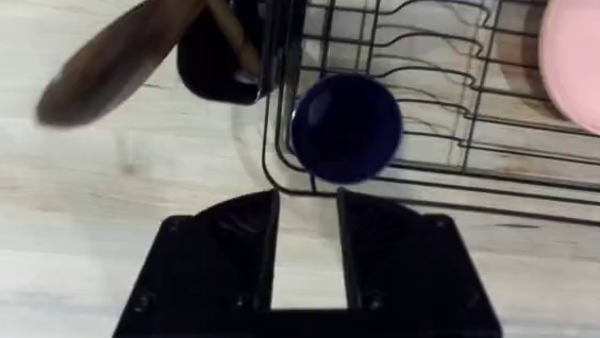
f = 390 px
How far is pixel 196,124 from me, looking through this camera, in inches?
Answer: It's about 14.9 in away.
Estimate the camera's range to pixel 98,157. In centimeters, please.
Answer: Estimated at 38.3 cm.
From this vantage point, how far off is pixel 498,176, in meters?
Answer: I'd estimate 0.399 m.
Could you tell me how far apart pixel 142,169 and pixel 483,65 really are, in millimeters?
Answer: Somewhere around 348 mm.
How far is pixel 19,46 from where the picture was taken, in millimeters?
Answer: Pixel 19,46 sits about 357 mm away.
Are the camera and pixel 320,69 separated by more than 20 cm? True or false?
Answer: True.
